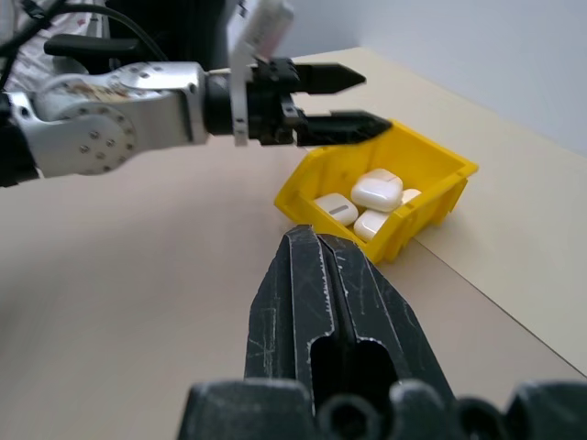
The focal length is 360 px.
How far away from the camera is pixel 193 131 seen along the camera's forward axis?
0.283 meters

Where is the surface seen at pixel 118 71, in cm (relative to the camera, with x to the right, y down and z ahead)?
(-12.6, -11.0, 26.5)

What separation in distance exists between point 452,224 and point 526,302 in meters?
0.110

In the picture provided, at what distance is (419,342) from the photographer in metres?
0.062

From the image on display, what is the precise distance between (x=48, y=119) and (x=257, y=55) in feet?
0.487

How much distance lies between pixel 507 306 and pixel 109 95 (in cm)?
38.1

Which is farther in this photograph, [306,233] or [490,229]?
[490,229]

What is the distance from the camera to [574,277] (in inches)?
14.91

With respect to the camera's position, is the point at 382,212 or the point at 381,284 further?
the point at 382,212

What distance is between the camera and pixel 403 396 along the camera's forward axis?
5.0cm

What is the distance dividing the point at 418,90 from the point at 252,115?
550 millimetres

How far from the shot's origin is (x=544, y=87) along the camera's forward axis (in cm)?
54.7

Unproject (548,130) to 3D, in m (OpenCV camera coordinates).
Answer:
(0.404, -0.138, 0.555)

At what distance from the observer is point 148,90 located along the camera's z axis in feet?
0.836

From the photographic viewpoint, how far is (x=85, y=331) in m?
0.280

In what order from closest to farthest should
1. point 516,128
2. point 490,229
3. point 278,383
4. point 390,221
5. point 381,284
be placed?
point 278,383 → point 381,284 → point 390,221 → point 490,229 → point 516,128

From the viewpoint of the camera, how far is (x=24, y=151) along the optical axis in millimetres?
242

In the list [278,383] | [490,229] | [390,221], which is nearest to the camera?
[278,383]

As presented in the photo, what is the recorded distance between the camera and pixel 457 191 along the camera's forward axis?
37.1cm

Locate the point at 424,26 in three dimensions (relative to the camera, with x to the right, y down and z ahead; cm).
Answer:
(25.2, -36.1, 66.7)

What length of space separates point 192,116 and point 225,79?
4.0 cm

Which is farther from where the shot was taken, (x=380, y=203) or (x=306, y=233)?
(x=380, y=203)

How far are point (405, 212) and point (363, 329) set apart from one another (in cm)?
26.1
